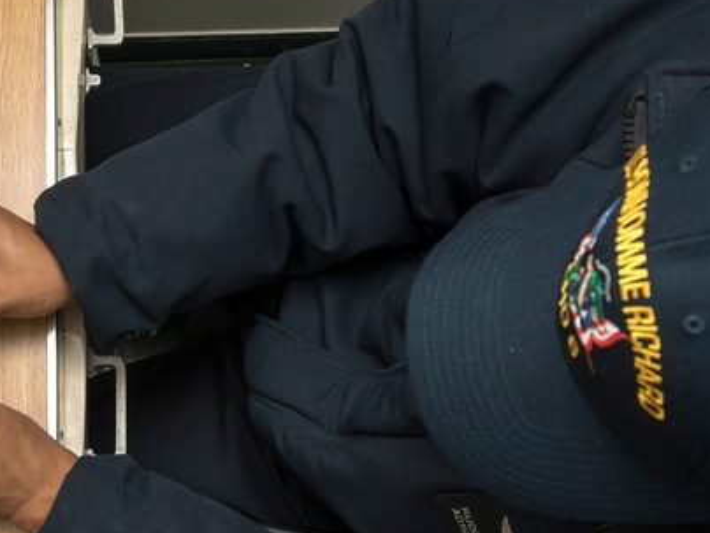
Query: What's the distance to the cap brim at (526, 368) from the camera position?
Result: 660 mm
